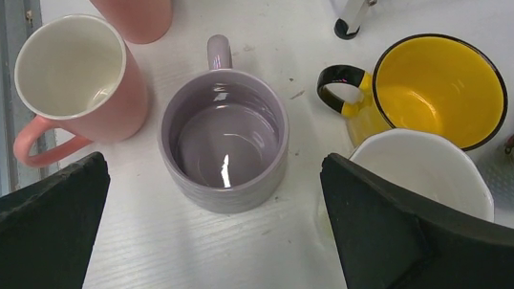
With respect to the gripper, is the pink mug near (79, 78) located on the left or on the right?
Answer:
left
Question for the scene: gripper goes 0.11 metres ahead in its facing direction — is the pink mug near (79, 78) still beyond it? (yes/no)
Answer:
yes
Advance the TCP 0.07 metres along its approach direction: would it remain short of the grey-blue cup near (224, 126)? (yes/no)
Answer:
yes
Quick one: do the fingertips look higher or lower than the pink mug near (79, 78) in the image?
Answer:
lower
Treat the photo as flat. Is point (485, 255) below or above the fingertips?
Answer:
below
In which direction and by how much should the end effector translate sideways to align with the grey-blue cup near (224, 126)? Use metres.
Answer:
right 0.006 metres
